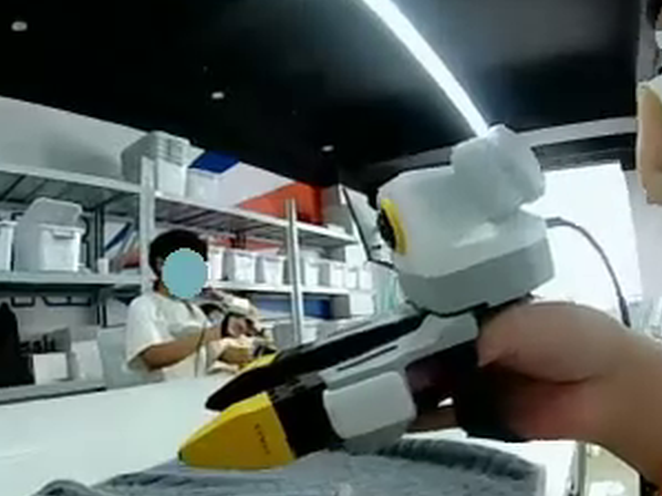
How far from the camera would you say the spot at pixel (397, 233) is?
20.6 centimetres
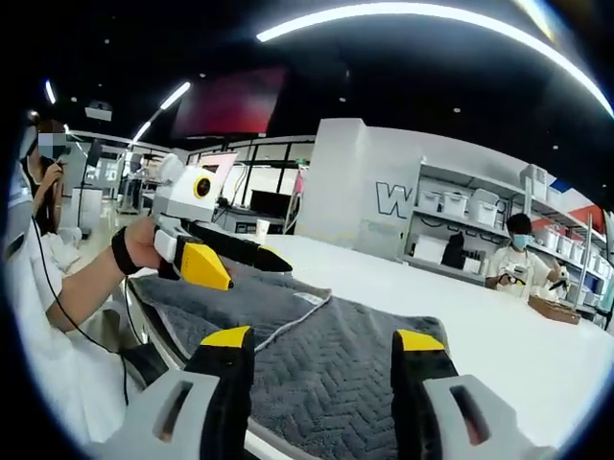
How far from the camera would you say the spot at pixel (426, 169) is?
210.0 centimetres
